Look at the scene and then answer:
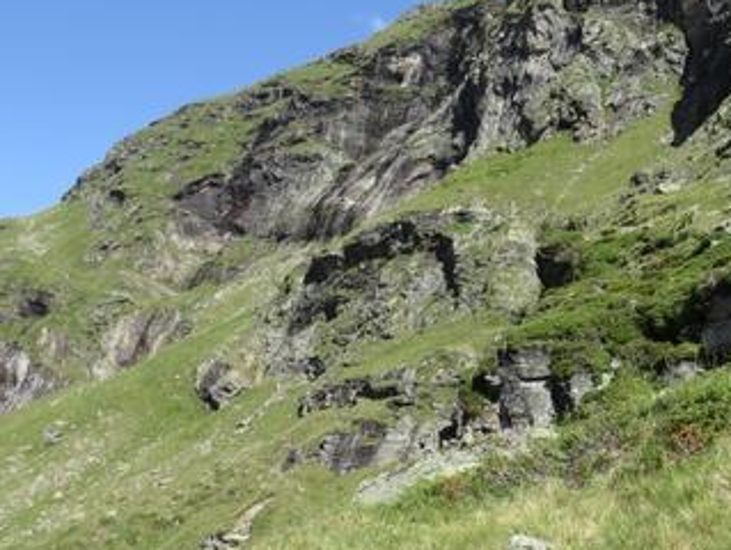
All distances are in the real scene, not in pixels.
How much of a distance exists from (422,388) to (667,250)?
782 inches

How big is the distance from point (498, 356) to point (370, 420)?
15.9 m

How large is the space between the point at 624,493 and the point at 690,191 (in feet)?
184

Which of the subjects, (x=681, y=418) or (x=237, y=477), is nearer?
(x=681, y=418)

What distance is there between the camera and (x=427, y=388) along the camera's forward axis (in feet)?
174

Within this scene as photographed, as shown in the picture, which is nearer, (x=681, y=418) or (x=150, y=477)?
(x=681, y=418)

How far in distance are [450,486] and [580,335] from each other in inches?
832

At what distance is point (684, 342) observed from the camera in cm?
2607

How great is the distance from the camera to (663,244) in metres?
41.6

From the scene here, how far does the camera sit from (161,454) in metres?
79.4

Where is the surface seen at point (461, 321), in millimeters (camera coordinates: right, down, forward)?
(7620, 3712, 66106)

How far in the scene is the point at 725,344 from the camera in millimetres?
23851

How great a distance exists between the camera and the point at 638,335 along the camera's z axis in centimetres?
2867

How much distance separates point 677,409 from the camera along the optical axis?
34.7 ft

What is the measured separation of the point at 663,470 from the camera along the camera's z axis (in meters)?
9.20

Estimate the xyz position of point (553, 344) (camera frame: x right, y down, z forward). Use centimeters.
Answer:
(745, 276, 3293)

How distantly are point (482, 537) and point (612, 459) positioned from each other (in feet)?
8.89

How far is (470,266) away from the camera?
72.5m

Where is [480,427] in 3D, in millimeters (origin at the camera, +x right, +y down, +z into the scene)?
(4986, 6604, 36160)

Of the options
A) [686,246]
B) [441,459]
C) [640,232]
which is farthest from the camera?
[640,232]

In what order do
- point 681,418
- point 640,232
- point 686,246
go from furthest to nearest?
point 640,232 → point 686,246 → point 681,418

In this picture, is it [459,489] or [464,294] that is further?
[464,294]

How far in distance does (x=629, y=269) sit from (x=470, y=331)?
23.0 metres
